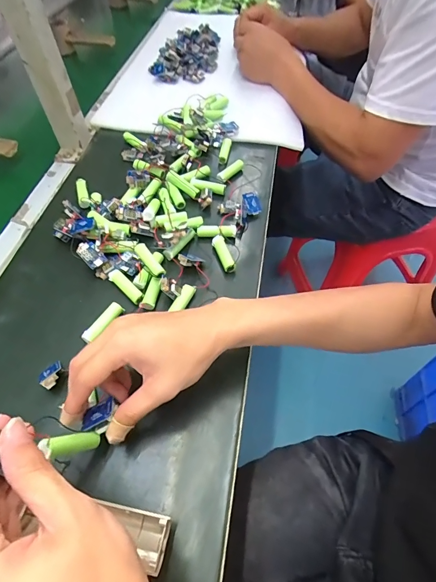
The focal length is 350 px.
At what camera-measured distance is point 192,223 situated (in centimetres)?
44.9

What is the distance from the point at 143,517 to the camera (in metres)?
0.251

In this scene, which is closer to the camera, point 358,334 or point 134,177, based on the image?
point 358,334

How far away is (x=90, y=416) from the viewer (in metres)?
0.284

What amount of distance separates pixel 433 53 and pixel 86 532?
2.153 feet

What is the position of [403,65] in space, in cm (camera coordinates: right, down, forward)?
(26.6, -32.4, 49.9)

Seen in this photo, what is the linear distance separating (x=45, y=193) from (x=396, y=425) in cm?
114.4

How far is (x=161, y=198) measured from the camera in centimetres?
48.2

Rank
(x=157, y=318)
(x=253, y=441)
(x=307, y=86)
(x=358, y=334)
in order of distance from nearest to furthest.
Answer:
(x=157, y=318)
(x=358, y=334)
(x=307, y=86)
(x=253, y=441)

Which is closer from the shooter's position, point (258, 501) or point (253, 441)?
point (258, 501)

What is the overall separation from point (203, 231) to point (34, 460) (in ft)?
1.033

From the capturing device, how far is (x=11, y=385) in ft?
1.088

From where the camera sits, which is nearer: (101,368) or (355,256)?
(101,368)

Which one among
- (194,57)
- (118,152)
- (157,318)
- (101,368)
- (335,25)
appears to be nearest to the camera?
(101,368)

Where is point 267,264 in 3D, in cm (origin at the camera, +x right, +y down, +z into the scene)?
(19.5, -10.4, 137.6)

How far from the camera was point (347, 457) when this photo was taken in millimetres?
436

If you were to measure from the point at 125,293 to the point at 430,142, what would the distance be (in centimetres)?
61.3

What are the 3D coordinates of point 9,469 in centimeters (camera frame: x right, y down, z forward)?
(-10.7, 9.2, 17.8)

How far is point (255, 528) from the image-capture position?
0.392 meters

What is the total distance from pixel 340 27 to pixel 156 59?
470mm

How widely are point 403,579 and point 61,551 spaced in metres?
0.349

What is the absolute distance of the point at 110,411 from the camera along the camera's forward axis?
0.919ft

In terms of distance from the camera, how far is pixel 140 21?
1.115 metres
